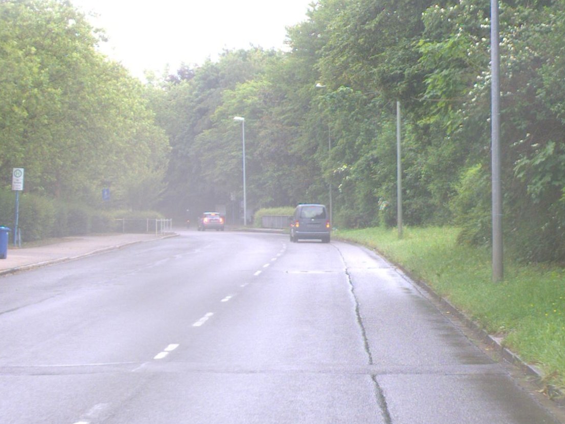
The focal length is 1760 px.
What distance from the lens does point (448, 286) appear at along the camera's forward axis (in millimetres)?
30471

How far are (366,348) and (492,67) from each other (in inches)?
532

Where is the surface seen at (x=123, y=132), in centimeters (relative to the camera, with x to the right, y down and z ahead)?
(-713, -354, 7929)

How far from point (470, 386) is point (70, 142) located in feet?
217

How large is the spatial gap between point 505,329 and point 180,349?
155 inches

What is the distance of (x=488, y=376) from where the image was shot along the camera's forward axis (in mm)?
16345

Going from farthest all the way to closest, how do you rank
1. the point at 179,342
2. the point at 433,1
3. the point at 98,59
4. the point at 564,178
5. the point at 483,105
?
the point at 98,59, the point at 433,1, the point at 483,105, the point at 564,178, the point at 179,342

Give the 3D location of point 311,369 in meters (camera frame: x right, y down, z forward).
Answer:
(0.27, 1.45, 16.28)

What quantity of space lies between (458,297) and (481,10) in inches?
282

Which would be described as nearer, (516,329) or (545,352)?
(545,352)

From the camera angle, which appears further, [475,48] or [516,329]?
[475,48]

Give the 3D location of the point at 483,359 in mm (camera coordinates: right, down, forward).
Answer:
(2084, 1519, 18169)

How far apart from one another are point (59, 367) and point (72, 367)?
0.17m

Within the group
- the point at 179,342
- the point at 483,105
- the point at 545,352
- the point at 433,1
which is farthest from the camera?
the point at 433,1

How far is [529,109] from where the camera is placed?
29.1 m

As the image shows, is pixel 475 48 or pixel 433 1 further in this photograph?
pixel 433 1

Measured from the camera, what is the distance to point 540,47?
28.9m

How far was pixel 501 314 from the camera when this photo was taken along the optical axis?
21.8 m

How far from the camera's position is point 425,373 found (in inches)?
647

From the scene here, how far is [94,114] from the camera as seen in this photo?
75510 millimetres

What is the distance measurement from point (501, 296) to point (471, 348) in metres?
5.50

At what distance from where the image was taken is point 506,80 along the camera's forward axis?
29007 millimetres

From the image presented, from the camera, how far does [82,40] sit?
70213mm
